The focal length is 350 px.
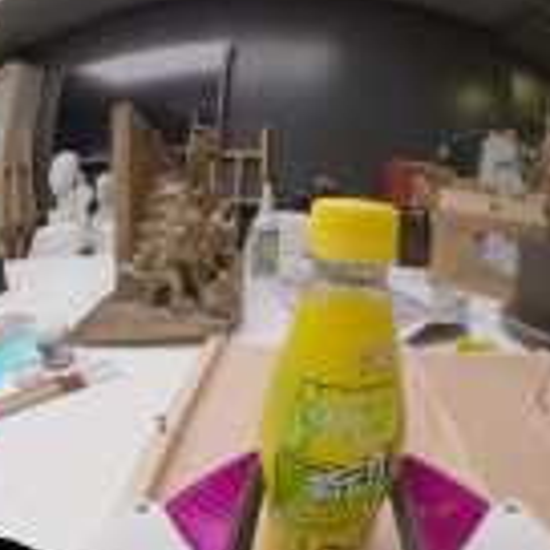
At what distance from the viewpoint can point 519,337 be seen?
1.792 feet

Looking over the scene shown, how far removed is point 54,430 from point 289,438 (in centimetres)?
33.2

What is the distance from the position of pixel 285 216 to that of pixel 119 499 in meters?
1.79

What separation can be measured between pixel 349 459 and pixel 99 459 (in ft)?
0.92

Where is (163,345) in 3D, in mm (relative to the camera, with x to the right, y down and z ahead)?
(-175, 104, 523)

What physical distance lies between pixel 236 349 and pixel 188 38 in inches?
108.64

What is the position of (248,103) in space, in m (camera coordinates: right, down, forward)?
(-0.230, -1.268, 2.383)

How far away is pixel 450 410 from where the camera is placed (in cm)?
35.1

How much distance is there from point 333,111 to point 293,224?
1080 mm

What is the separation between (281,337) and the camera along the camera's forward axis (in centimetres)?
55.7

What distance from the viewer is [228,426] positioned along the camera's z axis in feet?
1.10

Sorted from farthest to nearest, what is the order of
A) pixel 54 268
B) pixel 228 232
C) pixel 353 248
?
pixel 54 268, pixel 228 232, pixel 353 248

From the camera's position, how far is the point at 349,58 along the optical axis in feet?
7.44

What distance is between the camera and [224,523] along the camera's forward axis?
9.3cm

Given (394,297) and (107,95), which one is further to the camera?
(107,95)

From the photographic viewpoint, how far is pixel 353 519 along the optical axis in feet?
0.39

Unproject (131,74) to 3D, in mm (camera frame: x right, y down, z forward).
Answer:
(-1180, -1597, 2260)

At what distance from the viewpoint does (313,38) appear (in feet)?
7.35

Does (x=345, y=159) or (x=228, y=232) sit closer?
(x=228, y=232)

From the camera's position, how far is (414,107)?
2.33 metres

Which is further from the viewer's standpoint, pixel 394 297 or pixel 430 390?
pixel 394 297

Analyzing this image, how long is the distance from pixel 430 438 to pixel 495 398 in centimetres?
14.0

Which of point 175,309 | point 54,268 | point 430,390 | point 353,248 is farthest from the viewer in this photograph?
point 54,268
